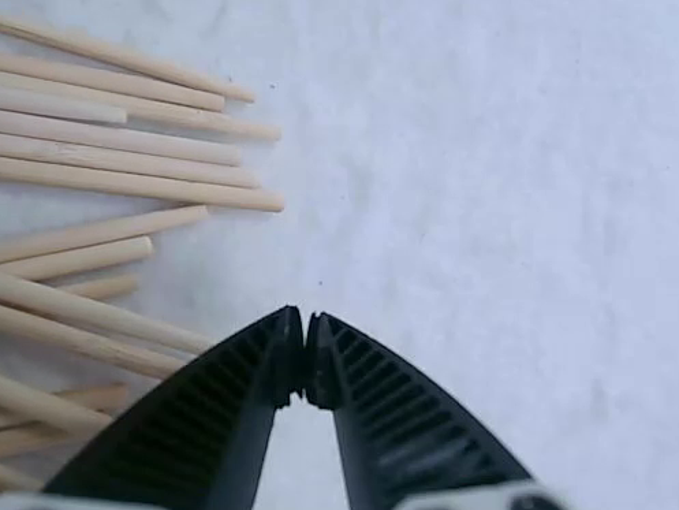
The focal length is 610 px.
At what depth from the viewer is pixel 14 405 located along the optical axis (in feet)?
0.430

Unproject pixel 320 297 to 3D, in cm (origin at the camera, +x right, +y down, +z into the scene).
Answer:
(-0.5, 1.1, 16.6)

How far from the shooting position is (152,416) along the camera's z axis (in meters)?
0.100

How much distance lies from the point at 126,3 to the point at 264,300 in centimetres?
8.9

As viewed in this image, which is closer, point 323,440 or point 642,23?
point 323,440

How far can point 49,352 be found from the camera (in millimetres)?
140

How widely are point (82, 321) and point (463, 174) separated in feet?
0.376

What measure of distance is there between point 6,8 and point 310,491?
0.144m

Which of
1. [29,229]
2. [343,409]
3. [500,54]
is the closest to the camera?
[343,409]

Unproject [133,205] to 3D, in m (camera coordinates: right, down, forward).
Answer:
(-0.052, -0.012, 0.155)

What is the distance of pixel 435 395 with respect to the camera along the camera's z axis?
10.4 cm

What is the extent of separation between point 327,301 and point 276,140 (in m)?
0.047

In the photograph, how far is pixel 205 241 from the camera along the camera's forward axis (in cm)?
16.0

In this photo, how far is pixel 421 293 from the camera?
0.575 ft

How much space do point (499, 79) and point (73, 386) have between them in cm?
15.4

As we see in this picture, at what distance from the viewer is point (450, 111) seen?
0.192 metres

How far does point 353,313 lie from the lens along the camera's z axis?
6.60 inches

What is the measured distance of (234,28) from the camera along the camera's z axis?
174mm

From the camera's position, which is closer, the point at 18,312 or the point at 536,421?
the point at 18,312

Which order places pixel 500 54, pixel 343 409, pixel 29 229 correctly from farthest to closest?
pixel 500 54
pixel 29 229
pixel 343 409

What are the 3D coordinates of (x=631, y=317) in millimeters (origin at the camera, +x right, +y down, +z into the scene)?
(92, 20, 196)

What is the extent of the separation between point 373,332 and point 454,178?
2.15 inches

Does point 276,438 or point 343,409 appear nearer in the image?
point 343,409
